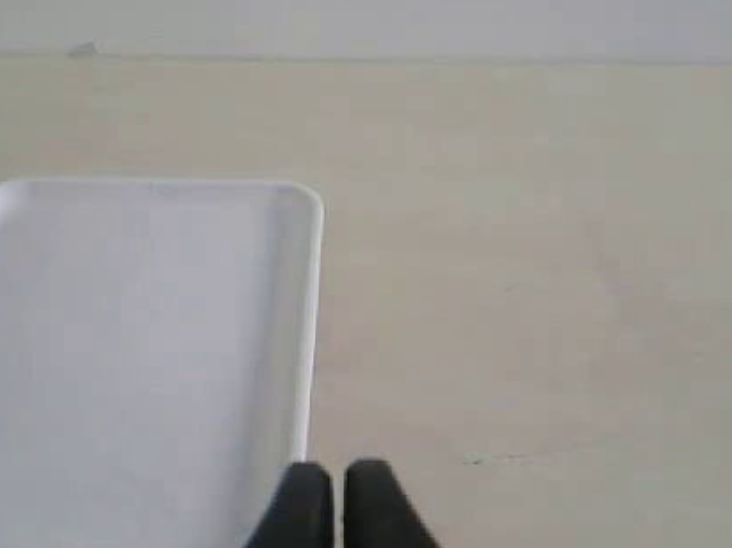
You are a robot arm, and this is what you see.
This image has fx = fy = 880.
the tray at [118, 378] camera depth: 37.5 cm.
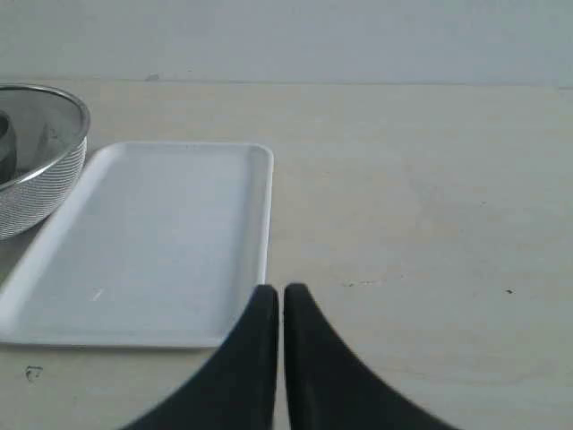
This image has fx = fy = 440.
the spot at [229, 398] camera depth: 6.6 cm.
